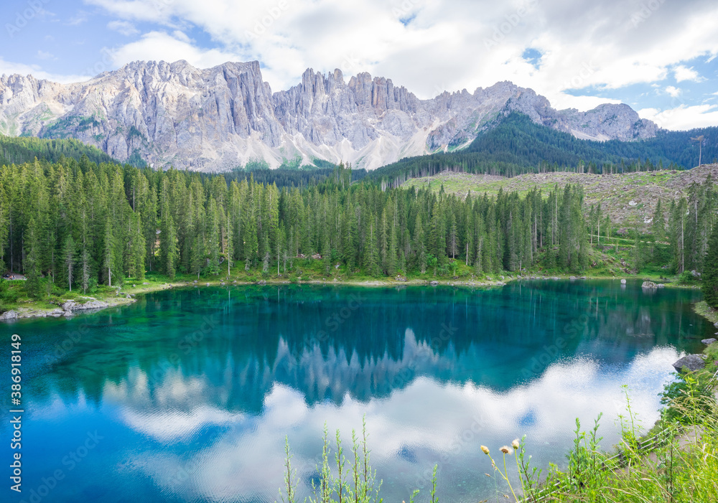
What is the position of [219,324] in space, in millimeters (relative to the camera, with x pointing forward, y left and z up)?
(49219, 18318, -9607)

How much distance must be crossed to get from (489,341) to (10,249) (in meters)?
75.3

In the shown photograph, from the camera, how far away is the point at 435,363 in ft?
121

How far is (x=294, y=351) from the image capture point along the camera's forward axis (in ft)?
131

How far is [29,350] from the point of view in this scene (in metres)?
36.2

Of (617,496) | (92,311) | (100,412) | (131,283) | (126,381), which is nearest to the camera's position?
(617,496)

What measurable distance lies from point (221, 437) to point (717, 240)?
6046 cm

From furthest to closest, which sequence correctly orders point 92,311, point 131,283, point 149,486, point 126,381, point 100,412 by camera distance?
point 131,283, point 92,311, point 126,381, point 100,412, point 149,486

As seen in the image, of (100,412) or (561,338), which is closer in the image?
(100,412)

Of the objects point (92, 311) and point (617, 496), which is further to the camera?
point (92, 311)

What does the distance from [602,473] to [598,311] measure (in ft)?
198

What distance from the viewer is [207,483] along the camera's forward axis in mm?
18359

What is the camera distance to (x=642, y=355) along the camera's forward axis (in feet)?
119

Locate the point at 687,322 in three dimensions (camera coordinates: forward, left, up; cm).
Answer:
(4669, -4087, -884)

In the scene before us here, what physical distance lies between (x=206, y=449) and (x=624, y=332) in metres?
46.8

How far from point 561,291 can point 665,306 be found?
685 inches

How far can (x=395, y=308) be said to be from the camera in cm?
6088

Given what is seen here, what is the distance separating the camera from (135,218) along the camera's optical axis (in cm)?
7744

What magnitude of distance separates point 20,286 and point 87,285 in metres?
7.82

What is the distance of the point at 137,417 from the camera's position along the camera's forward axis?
25.0 metres

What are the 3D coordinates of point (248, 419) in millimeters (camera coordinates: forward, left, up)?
(25062, 7362, -11222)

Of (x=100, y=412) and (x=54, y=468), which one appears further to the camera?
(x=100, y=412)

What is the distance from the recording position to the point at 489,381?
31391mm
